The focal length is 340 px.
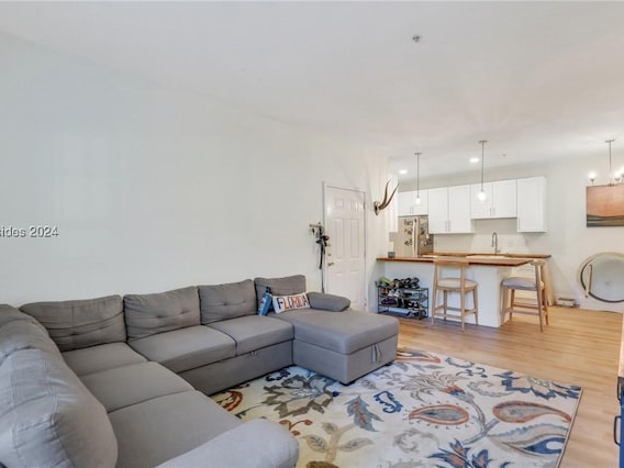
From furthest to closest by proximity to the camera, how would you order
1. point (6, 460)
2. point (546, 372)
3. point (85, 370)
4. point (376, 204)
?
point (376, 204)
point (546, 372)
point (85, 370)
point (6, 460)

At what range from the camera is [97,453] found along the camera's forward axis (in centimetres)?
99

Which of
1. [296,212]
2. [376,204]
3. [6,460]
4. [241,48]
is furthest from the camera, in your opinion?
[376,204]

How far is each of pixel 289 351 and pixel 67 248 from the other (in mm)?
1968

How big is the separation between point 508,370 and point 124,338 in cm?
331

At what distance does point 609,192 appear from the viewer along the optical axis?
5411 millimetres

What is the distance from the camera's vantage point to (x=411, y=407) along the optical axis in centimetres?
246

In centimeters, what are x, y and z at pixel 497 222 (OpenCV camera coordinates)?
(368, -23, 661)

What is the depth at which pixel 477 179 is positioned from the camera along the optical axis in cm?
687

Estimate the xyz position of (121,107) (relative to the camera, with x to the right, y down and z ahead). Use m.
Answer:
(-1.58, -1.05, 2.89)

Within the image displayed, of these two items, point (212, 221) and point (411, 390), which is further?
point (212, 221)

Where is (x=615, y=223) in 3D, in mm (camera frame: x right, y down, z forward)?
(4952, -170, 5366)

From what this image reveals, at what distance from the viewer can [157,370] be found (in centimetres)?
210

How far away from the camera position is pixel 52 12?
2163 mm

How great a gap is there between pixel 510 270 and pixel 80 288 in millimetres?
5258

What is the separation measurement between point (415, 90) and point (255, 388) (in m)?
2.98

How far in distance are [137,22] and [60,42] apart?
724 millimetres

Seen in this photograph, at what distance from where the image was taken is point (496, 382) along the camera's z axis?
9.27 ft

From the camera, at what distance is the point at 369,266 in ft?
17.6

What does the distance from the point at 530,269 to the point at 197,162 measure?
581 centimetres

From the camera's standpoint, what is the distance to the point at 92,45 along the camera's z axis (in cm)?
252

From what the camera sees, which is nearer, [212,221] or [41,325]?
[41,325]

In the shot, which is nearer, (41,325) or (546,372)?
(41,325)
